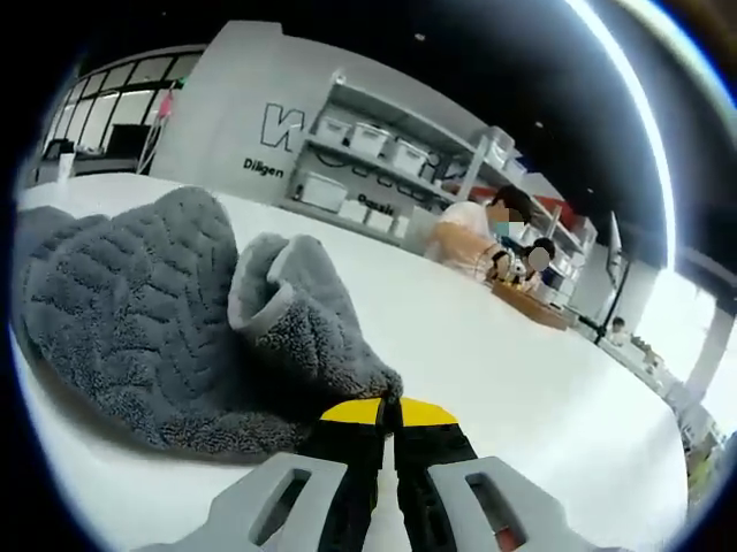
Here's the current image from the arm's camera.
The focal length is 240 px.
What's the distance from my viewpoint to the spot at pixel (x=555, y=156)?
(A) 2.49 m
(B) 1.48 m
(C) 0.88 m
(A) 2.49 m
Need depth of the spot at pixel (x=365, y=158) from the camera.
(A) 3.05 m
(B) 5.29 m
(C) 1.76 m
(C) 1.76 m
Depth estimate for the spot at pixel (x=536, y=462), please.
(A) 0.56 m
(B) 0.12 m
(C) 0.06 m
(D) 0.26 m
(B) 0.12 m
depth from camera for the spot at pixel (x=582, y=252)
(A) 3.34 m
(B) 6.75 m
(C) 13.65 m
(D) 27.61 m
(A) 3.34 m
